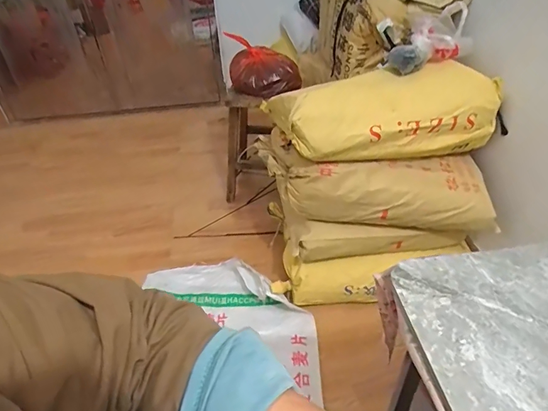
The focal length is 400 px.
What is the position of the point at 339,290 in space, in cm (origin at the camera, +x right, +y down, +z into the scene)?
(21.3, 27.7, 130.6)

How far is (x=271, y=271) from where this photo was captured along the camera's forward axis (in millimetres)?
1594

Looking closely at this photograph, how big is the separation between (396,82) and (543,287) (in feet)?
2.91

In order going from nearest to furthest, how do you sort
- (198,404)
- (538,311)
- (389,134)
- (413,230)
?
(198,404) → (538,311) → (389,134) → (413,230)

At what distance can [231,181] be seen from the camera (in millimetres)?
1852

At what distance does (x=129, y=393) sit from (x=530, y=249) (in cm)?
47.7

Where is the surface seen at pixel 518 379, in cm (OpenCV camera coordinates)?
(22.2, 15.8, 36.3)

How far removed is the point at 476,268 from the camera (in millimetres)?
467

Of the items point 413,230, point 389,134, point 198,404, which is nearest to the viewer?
point 198,404

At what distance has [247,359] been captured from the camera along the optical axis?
0.867 ft

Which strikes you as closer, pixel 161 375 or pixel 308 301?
pixel 161 375

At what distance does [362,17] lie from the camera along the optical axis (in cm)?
137.9

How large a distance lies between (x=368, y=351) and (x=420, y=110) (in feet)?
2.41

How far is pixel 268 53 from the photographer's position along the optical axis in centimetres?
160.1

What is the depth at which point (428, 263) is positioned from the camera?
474mm

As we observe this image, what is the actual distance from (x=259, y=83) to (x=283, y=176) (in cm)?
53.6

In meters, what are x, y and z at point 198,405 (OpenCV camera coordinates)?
(-0.047, 0.126, 0.250)

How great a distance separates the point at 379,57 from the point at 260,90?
1.519ft

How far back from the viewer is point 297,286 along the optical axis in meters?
1.32

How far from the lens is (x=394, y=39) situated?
4.518ft

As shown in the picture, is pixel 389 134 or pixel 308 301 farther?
pixel 308 301

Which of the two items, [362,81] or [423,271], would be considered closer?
[423,271]

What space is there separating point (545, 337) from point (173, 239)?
5.040 ft
